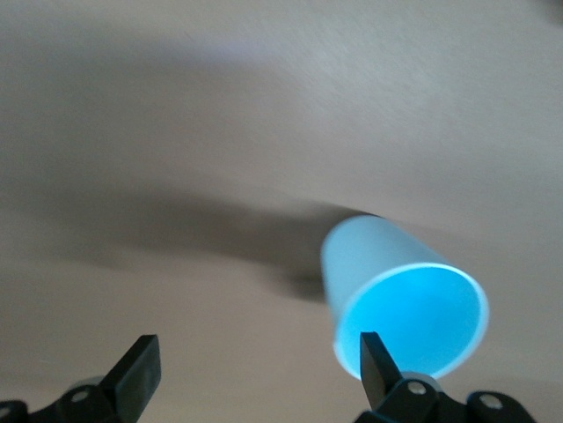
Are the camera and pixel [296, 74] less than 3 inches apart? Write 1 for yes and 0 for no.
0
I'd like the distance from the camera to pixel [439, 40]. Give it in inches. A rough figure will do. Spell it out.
Seven inches.
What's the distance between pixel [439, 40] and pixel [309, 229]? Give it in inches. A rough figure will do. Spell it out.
Five inches.
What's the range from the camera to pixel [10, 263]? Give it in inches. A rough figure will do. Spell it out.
Eight inches.
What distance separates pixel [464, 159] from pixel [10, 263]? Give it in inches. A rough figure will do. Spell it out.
Eleven inches.
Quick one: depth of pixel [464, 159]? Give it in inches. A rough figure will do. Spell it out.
Eight inches.
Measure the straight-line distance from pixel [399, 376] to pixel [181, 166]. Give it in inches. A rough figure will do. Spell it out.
Six inches.
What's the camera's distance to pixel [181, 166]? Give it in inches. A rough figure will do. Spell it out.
Eight inches.
